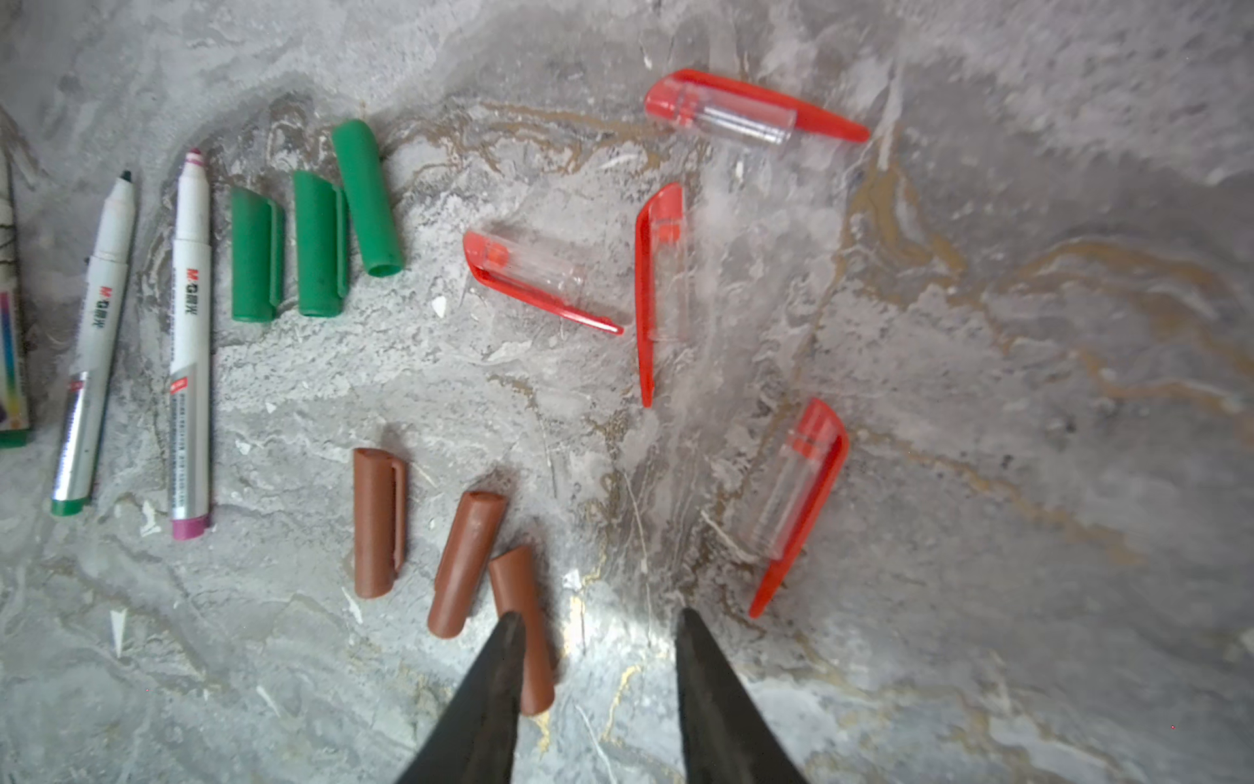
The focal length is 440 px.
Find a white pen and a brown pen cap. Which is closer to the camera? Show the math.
White pen: at (189, 276), depth ≈ 15.7 cm
Brown pen cap: at (481, 507), depth ≈ 12.3 cm
Comparison: 12.3 < 15.7
Answer: brown pen cap
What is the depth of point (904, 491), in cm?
10.1
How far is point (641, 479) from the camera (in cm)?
11.9
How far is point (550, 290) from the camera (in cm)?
11.9
